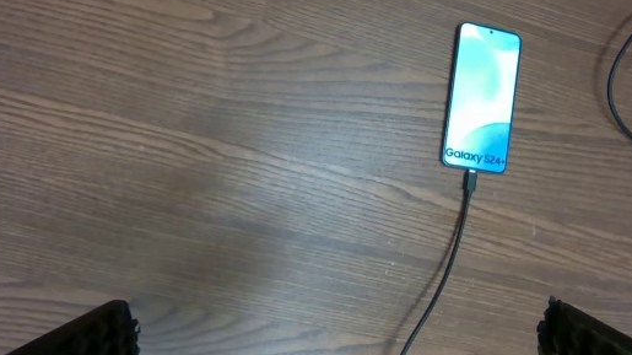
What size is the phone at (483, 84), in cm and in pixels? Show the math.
Physical size ~ 15.6 cm
Edge pixels: (473, 168), (491, 27)
Size in pixels = sqrt((491 - 473)**2 + (168 - 27)**2) = 142 px
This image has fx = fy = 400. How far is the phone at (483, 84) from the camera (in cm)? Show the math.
Distance = focal length * physical size / size in pixels = 400 * 15.6 / 142 = 43.9 cm
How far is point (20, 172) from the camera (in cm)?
35.3
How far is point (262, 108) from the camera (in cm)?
39.4
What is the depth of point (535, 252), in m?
0.450
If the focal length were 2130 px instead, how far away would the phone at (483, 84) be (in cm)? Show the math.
Distance = focal length * physical size / size in pixels = 2130 * 15.6 / 142 = 234.0 cm
